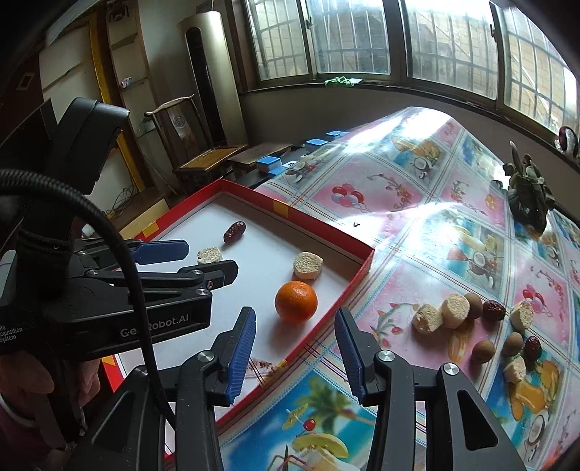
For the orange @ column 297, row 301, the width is 3.2cm.
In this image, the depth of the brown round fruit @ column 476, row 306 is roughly 14.8cm.
